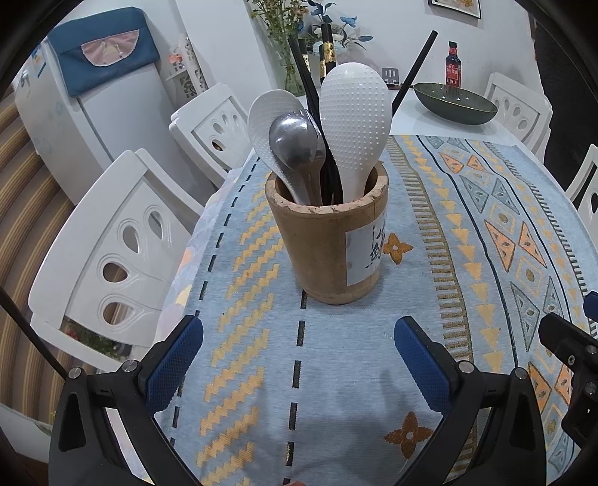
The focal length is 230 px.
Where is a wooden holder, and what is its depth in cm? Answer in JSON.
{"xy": [327, 240], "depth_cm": 14.8}
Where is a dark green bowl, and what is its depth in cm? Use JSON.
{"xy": [453, 103], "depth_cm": 36.3}
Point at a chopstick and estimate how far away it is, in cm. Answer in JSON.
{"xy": [412, 74], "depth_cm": 9.9}
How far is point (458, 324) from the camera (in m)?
0.176
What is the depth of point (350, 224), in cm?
13.8
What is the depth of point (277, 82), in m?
0.708
